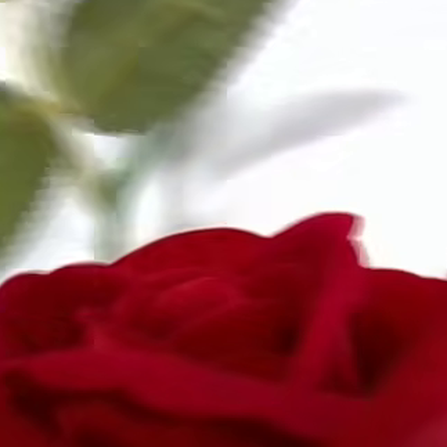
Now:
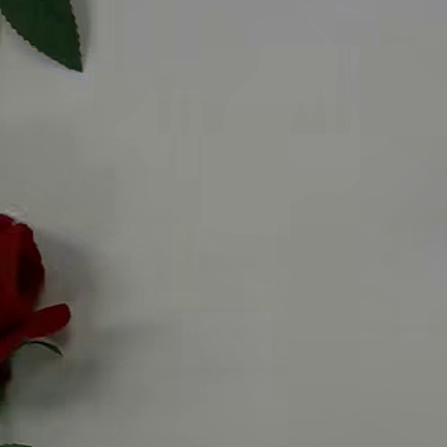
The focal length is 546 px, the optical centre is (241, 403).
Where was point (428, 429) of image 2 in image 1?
out of view
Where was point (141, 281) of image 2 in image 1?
out of view
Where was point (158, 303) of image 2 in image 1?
out of view
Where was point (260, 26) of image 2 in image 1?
out of view
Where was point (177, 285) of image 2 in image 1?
out of view
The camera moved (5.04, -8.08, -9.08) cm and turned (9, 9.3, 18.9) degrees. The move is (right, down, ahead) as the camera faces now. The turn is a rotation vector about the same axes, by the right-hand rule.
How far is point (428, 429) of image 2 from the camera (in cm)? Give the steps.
In image 1: out of view, so can't triangulate
Estimated depth ~ 20.2 cm
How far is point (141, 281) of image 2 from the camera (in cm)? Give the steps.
In image 1: out of view, so can't triangulate
Estimated depth ~ 22.2 cm
